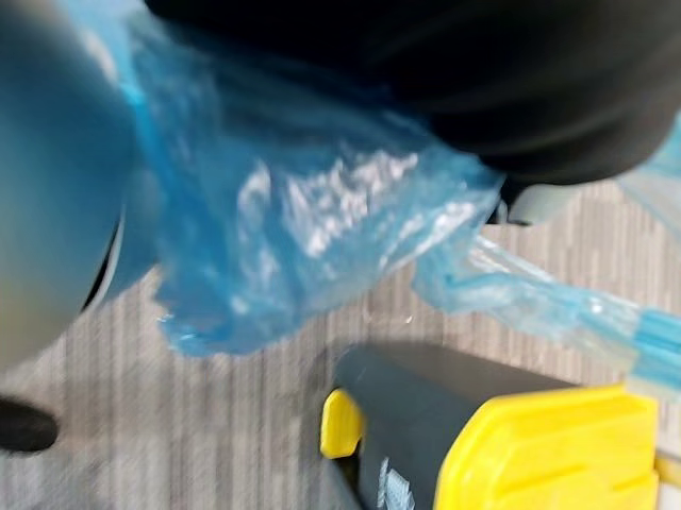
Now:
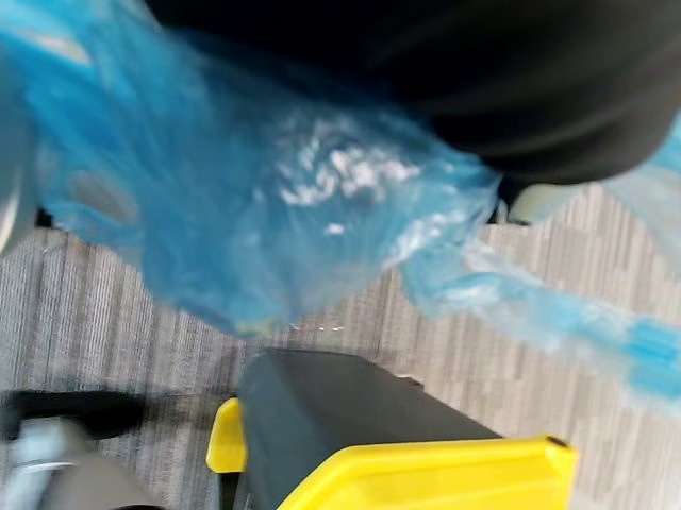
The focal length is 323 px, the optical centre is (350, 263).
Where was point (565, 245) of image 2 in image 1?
[595, 218]
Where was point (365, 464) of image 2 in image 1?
[508, 411]
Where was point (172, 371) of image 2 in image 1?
[282, 372]
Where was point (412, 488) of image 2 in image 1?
[545, 424]
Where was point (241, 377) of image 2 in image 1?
[336, 372]
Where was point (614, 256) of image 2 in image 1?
[641, 222]
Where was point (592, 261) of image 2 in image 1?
[621, 230]
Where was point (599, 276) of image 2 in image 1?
[630, 243]
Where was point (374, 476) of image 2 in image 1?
[516, 418]
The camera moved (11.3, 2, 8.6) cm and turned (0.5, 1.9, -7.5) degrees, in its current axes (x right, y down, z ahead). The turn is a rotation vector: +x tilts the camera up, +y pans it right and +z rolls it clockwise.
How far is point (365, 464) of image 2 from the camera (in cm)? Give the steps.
In image 1: (508, 411)
Lens distortion: small
Corrected for the turn = (508, 411) rotated by (-0.5, -1.9, 7.5) degrees = (475, 431)
Disparity in x = 475 - 365 = 110 px
Pixels from centre = 475 - 350 = 125 px
Depth = (focal length · move right - pixels from centre · move ahead) / disparity = (323 · 11.3 - 125 · 8.6) / 110 = (3649.9 - 1075) / 110 = 2574.9 / 110 = 23.4 cm
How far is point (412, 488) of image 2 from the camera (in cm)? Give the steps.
In image 1: (545, 424)
Lens distortion: small
Corrected for the turn = (545, 424) rotated by (-0.5, -1.9, 7.5) degrees = (509, 448)
Disparity in x = 509 - 412 = 97 px
Pixels from centre = 509 - 350 = 159 px
Depth = (focal length · move right - pixels from centre · move ahead) / disparity = (323 · 11.3 - 159 · 8.6) / 97 = (3649.9 - 1367.4) / 97 = 2282.5 / 97 = 23.5 cm
